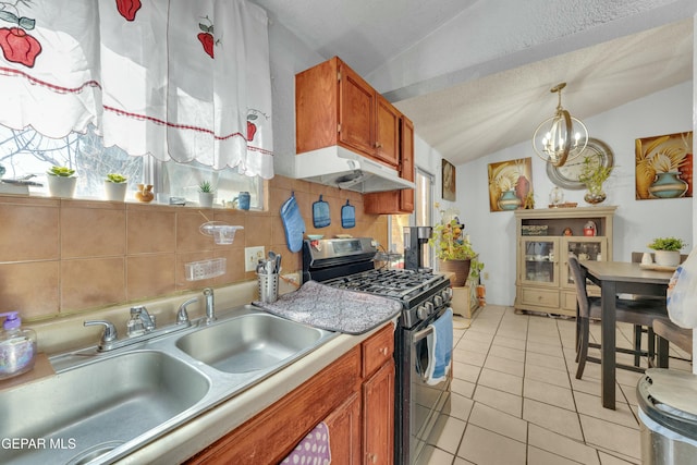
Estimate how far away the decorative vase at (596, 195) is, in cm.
364.5
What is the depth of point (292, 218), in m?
1.560
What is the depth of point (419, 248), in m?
2.053
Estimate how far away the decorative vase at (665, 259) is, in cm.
215.4
